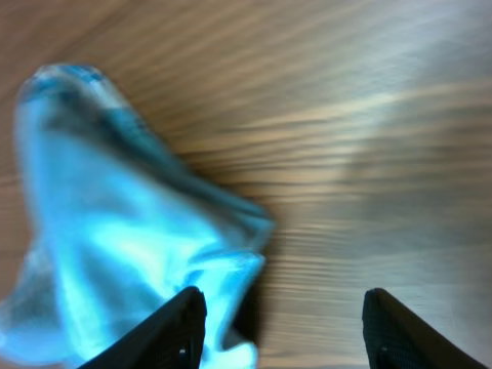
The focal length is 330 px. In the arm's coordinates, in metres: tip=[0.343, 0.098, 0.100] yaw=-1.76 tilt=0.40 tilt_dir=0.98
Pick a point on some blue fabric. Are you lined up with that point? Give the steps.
Blue fabric: at (146, 234)
Spot straight below the gripper: (352, 196)
Gap right in the picture ≈ -0.102 m
Gap up in the picture ≈ -0.019 m
Picture right, in the arm's axes = (cos(yaw), sin(yaw)) = (cos(-1.76), sin(-1.76)) = (-0.188, -0.982)
Picture up, in the arm's axes = (-sin(yaw), cos(yaw)) = (0.982, -0.188)
Move = gap right · picture right + gap up · picture up = -0.102 · (-0.188, -0.982) + (-0.019) · (0.982, -0.188) = (0.001, 0.104) m
New position = tip + move = (0.343, 0.098) + (0.001, 0.104) = (0.344, 0.202) m
Length of the move = √(0.001² + 0.104²) = 0.104 m
Lined up (within 0.02 m)? 0.104 ≥ 0.02, so no
